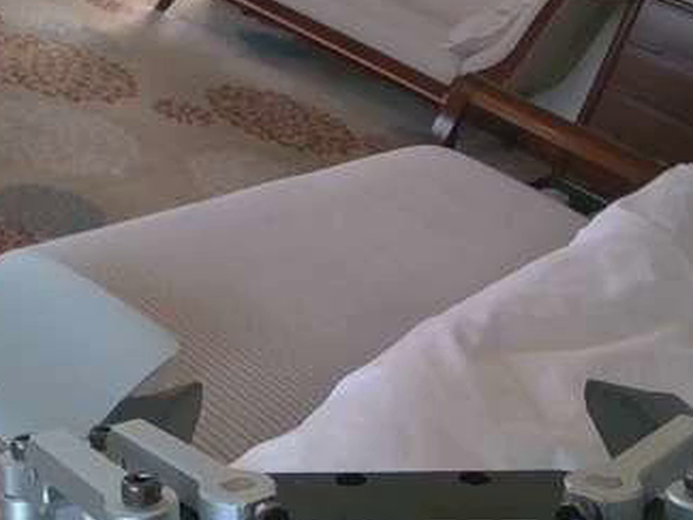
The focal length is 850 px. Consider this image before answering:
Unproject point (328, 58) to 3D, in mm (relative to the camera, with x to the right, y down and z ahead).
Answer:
(-84, -947, 3928)

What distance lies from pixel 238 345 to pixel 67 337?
20.9cm

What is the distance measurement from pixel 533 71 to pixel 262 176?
48.21 inches

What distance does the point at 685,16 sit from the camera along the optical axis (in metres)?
2.897

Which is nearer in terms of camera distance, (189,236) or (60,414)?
(60,414)

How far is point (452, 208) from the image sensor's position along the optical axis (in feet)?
4.748

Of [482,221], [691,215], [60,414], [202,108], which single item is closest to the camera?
[60,414]

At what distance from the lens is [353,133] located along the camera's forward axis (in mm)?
3096

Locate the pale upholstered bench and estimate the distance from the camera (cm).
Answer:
[221, 292], 94.4 cm

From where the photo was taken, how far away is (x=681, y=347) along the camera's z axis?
2.548ft

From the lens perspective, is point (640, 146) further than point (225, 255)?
Yes

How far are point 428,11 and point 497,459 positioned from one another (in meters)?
3.394

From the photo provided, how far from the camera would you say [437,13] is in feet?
11.959

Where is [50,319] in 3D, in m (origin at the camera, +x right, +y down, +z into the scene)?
(-0.245, 0.049, 0.705)

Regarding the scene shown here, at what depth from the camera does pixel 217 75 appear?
3.128 m

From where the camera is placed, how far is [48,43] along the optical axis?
2.784m

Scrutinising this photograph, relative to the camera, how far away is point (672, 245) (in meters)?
1.017

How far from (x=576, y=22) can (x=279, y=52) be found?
1.350 metres
